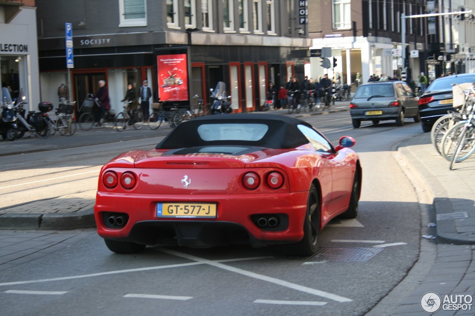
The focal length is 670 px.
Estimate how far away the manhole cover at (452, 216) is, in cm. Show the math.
Edge pixels: (436, 217), (468, 214)
Physical size ≈ 32.5 cm
Apparent size = sqrt((468 - 436)^2 + (217 - 214)^2) = 32 px
Depth = focal length * physical size / apparent size = 670 * 32.5 / 32 = 680.5 cm
